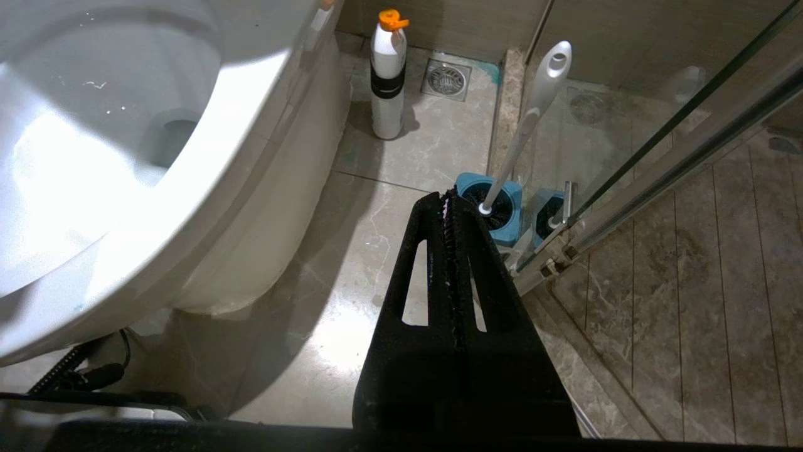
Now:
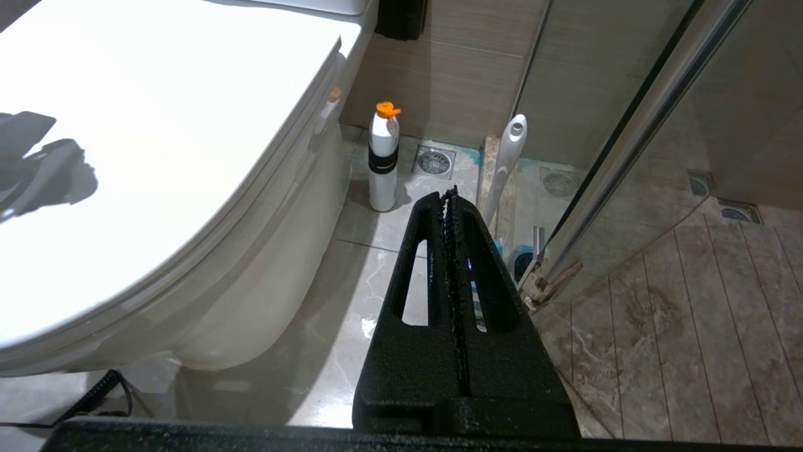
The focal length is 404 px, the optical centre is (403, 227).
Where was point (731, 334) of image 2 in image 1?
[758, 281]
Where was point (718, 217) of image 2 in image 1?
[764, 149]
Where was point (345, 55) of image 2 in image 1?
out of view
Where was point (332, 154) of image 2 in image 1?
[328, 74]
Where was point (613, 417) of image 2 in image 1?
[623, 366]
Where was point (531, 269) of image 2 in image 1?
[558, 232]
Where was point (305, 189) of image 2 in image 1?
[297, 120]
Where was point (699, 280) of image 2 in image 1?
[733, 222]
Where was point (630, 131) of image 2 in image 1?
[739, 86]
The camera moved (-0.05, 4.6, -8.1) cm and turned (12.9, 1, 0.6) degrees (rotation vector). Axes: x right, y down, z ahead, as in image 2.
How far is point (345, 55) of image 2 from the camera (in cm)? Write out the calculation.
Same point in image 1: out of view, so can't triangulate
Depth by eye ~ 58.1 cm
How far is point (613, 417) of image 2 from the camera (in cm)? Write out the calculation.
Same point in image 1: (623, 366)
Lens distortion: small
Corrected for the turn = (623, 366) rotated by (-12.9, -1, -0.6) degrees = (640, 474)
Shift in y = 474 - 417 = 57 px
Pixels from centre = 474 - 227 = 247 px
Depth = (focal length * move down - pixels from centre * move ahead) / shift = (404 * 4.6 - 247 * (-8.1)) / 57 = (1858.4 - (-2000.7)) / 57 = 3859.1 / 57 = 67.7 cm
